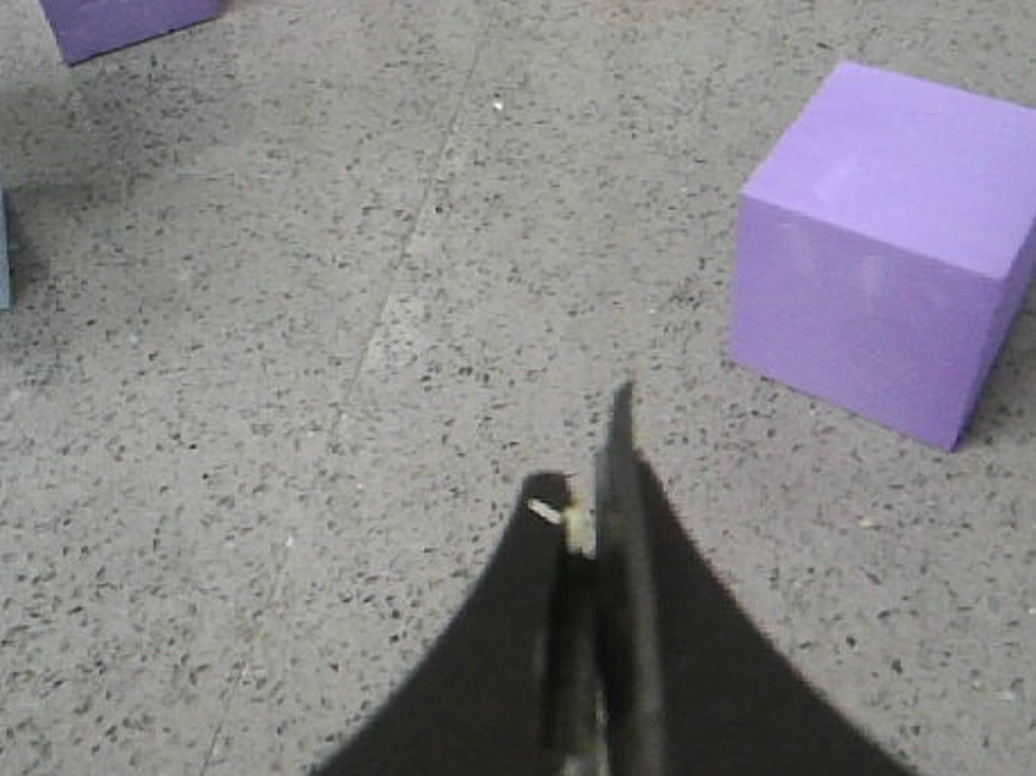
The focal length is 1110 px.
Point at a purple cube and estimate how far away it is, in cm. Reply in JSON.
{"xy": [897, 208], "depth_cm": 24.4}
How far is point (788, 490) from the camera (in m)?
0.263
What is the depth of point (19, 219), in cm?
35.1
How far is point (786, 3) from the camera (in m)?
0.417
